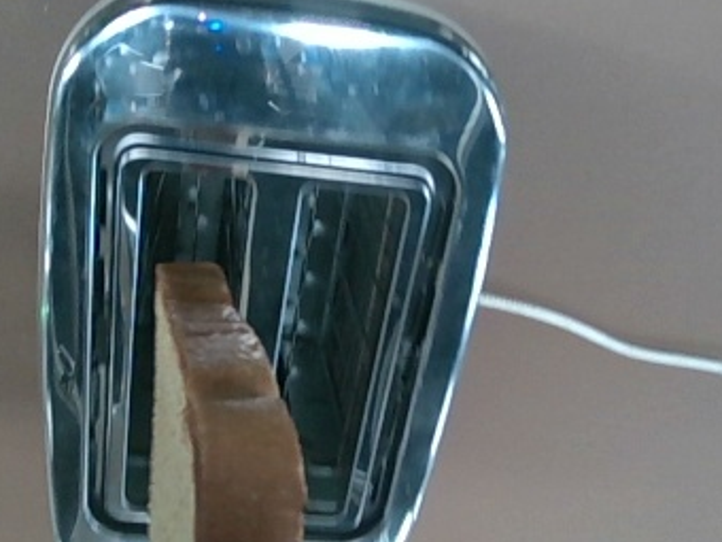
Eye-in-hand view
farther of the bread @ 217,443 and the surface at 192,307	the surface at 192,307
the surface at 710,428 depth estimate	57.4 centimeters
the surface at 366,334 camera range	32.5 centimeters
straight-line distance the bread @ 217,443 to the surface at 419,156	15.0 centimeters
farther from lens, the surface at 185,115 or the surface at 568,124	the surface at 568,124
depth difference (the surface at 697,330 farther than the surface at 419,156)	27.0 centimeters
